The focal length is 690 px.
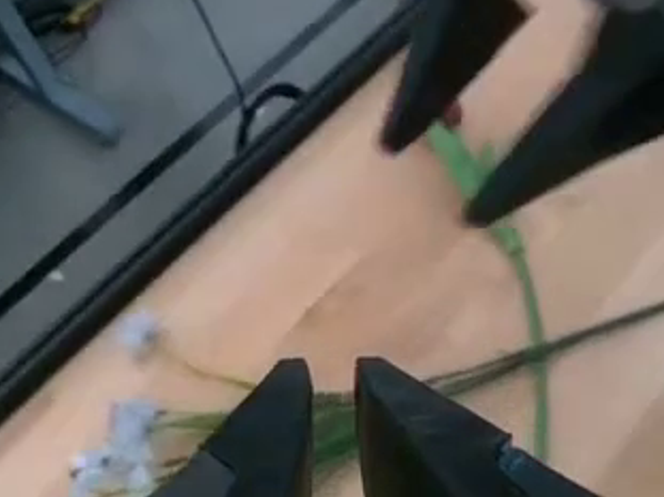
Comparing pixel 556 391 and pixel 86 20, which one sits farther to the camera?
pixel 86 20

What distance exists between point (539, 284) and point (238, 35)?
2.022m

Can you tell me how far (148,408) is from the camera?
413mm

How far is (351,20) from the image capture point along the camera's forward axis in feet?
7.131

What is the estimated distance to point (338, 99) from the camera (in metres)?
0.558

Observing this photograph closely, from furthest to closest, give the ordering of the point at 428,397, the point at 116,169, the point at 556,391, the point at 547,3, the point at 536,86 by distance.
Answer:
the point at 116,169 → the point at 547,3 → the point at 536,86 → the point at 556,391 → the point at 428,397

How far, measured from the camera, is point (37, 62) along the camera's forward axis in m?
2.148

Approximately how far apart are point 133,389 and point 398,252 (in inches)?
7.53

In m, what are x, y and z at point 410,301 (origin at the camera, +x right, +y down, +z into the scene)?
(0.047, 0.033, 0.427)

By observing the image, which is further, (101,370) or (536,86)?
(536,86)

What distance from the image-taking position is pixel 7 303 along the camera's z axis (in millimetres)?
1762

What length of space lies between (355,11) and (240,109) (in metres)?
0.497

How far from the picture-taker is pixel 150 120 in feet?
6.975

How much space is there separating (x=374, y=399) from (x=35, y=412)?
406 millimetres

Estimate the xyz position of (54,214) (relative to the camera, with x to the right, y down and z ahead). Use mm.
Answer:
(-810, -100, 1951)

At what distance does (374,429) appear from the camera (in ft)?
0.294

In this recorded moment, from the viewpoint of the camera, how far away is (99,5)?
2.693 metres

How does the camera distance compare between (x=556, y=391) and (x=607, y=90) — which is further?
(x=556, y=391)

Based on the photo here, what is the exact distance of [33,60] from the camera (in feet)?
7.009

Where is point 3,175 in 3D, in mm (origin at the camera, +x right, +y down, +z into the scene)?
(-1056, -234, 2133)

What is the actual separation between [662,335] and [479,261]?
0.108m

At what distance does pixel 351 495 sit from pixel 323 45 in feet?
6.283

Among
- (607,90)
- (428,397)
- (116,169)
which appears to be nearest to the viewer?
(428,397)
